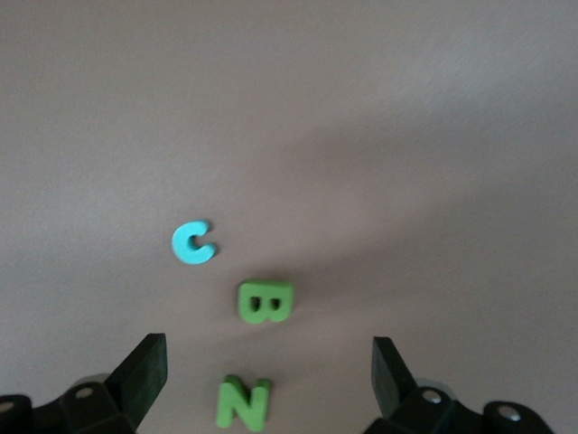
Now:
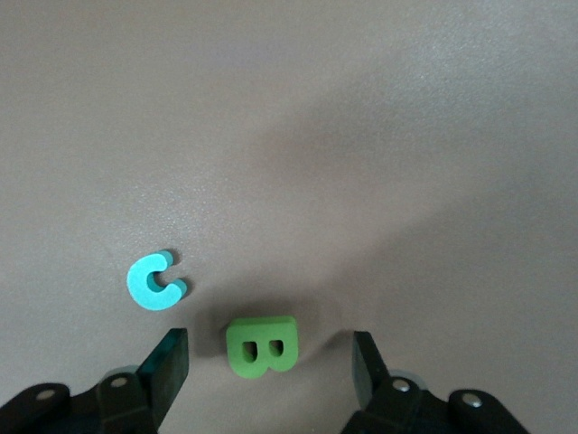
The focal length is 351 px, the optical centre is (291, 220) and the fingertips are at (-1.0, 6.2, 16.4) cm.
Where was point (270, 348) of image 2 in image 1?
[270, 303]
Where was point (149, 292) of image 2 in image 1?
[187, 250]
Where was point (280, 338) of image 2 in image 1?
[279, 297]
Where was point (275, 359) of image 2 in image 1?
[273, 312]
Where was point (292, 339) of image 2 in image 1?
[288, 299]
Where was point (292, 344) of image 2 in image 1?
[287, 303]
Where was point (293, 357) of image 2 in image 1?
[287, 312]
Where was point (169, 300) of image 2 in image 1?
[201, 258]
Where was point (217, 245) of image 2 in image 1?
[244, 221]
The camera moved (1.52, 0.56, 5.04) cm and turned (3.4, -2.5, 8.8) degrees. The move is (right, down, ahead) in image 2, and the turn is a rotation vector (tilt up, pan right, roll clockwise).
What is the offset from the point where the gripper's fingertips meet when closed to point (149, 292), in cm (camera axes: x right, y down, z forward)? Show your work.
In image 1: (187, 250)
Lens distortion: small
Corrected for the turn = (187, 250) rotated by (-3.4, 2.5, -8.8) degrees = (210, 285)
Shift in x = 210 - 149 = 61 px
Pixels from centre = 210 - 291 = -81 px
Depth = (focal length * move right - pixels from centre * move ahead) / shift = (351 * 1.52 - (-81) * 5.04) / 61 = (533.52 - (-408.24)) / 61 = 941.76 / 61 = 15.4 cm
Right of the camera = (x - centre x) * depth / focal length = (149 - 291) * 15.4 / 351 = -6.2 cm
Down from the camera = (y - centre y) * depth / focal length = (292 - 220) * 15.4 / 351 = 3.2 cm
From the fingertips = (right, down, depth) - fingertips = (-6.2, 3.2, 15.4) - (-1.0, 6.2, 16.4) = (-5.2, -3.0, -1.0) cm
Would the fingertips close on that exact spot? no
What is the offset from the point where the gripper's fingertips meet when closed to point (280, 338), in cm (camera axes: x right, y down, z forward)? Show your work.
In image 1: (279, 297)
Lens distortion: small
Corrected for the turn = (279, 297) rotated by (-3.4, 2.5, -8.8) degrees = (308, 319)
Shift in x = 308 - 280 = 28 px
Pixels from centre = 308 - 291 = 17 px
Depth = (focal length * move right - pixels from centre * move ahead) / shift = (351 * 1.52 - 17 * 5.04) / 28 = (533.52 - 85.68) / 28 = 447.84 / 28 = 16.0 cm
Right of the camera = (x - centre x) * depth / focal length = (280 - 291) * 16.0 / 351 = -0.5 cm
Down from the camera = (y - centre y) * depth / focal length = (338 - 220) * 16.0 / 351 = 5.4 cm
From the fingertips = (right, down, depth) - fingertips = (-0.5, 5.4, 16.0) - (-1.0, 6.2, 16.4) = (0.5, -0.8, -0.4) cm
Would the fingertips close on that exact spot? yes
